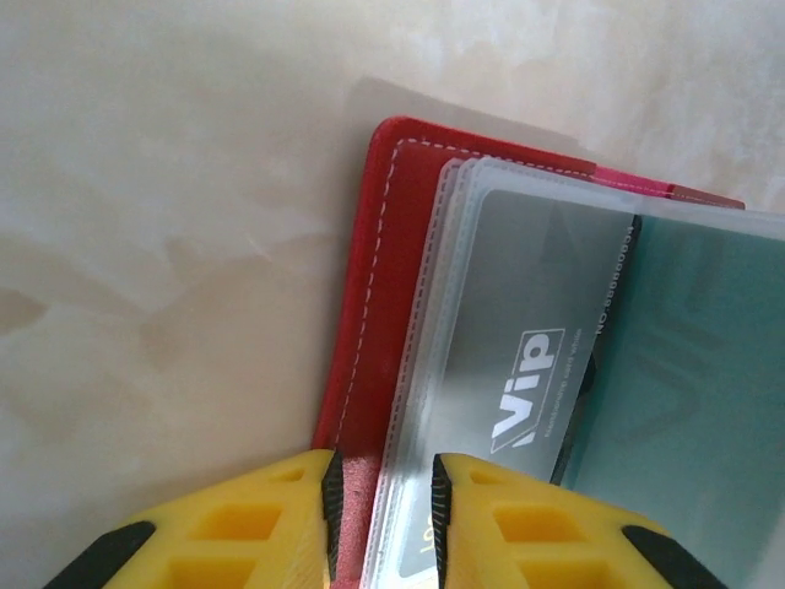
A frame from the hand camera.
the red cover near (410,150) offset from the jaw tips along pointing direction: 1.0 cm.
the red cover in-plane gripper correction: Right 0.3 cm, up 5.9 cm.
